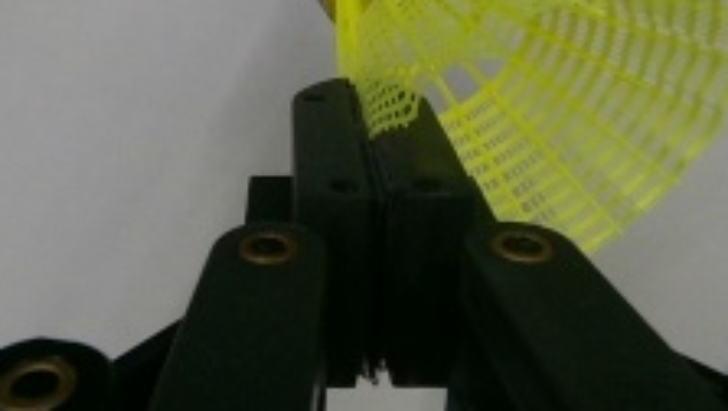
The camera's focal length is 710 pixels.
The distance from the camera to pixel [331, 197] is 8.4 centimetres.
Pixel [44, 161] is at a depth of 17.6 centimetres.
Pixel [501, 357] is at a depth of 7.0 centimetres.
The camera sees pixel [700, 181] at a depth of 16.6 centimetres.
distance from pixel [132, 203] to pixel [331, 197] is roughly 10.1 centimetres
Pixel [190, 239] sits 16.5 centimetres from the camera.
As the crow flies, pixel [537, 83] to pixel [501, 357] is 6.3 centimetres.
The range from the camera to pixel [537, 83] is 12.1 centimetres.
